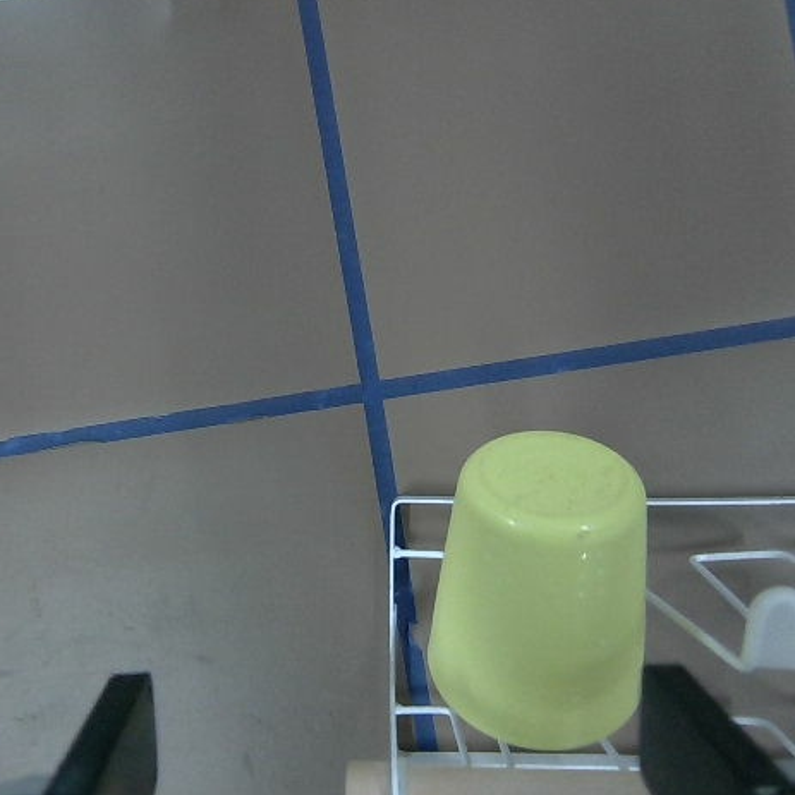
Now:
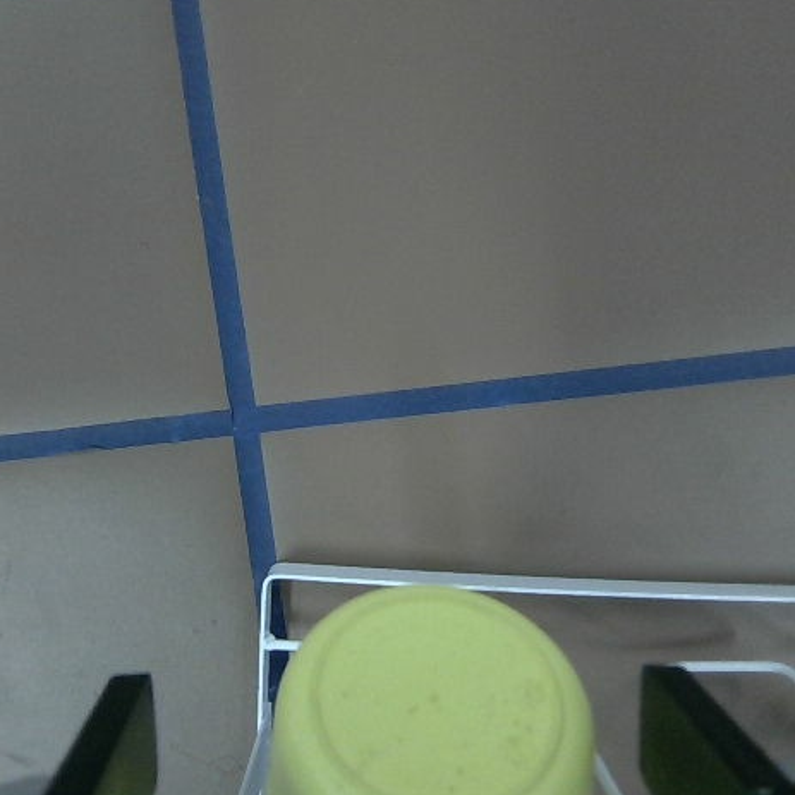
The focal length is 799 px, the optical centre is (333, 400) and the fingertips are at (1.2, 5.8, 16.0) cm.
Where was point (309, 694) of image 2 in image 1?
[479, 476]
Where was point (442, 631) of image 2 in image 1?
[551, 448]
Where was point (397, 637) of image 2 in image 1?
[525, 452]
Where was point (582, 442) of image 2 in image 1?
[619, 396]
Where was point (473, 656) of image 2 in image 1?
[571, 457]
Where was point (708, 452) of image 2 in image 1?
[712, 400]
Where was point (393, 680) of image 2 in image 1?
[527, 469]
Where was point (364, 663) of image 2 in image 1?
[509, 464]
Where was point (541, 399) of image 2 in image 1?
[587, 366]
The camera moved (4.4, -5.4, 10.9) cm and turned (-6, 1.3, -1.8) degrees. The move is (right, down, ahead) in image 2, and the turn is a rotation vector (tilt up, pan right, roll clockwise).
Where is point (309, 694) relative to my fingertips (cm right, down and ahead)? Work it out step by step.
Match in image 1: (479, 476)
Lens distortion: small
With the camera's turn undone = (479, 476) rotated by (6, -1.3, 1.8) degrees = (459, 396)
Disparity in y = 396 - 694 = -298 px
Pixels from centre = 396 - 400 = -4 px
Depth = (focal length * move down - pixels from centre * move ahead) / disparity = (799 * (-5.4) - (-4) * 10.9) / (-298) = (-4314.6 - (-43.6)) / (-298) = -4271 / (-298) = 14.3 cm
Right of the camera = (x - centre x) * depth / focal length = (309 - 333) * 14.3 / 799 = -0.4 cm
Down from the camera = (y - centre y) * depth / focal length = (694 - 400) * 14.3 / 799 = 5.3 cm
From the fingertips = (right, down, depth) - fingertips = (-0.4, 5.3, 14.3) - (1.2, 5.8, 16.0) = (-1.6, -0.5, -1.7) cm
Would the fingertips close on that exact spot? yes
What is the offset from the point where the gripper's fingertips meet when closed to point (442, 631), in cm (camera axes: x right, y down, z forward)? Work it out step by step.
Match in image 1: (551, 448)
Lens distortion: small
With the camera's turn undone = (551, 448) rotated by (6, -1.3, 1.8) degrees = (531, 371)
Disparity in y = 371 - 631 = -260 px
Pixels from centre = 371 - 400 = -29 px
Depth = (focal length * move down - pixels from centre * move ahead) / disparity = (799 * (-5.4) - (-29) * 10.9) / (-260) = (-4314.6 - (-316.1)) / (-260) = -3998.5 / (-260) = 15.4 cm
Right of the camera = (x - centre x) * depth / focal length = (442 - 333) * 15.4 / 799 = 2.1 cm
Down from the camera = (y - centre y) * depth / focal length = (631 - 400) * 15.4 / 799 = 4.5 cm
From the fingertips = (right, down, depth) - fingertips = (2.1, 4.5, 15.4) - (1.2, 5.8, 16.0) = (0.9, -1.3, -0.6) cm
Would the fingertips close on that exact spot? maybe
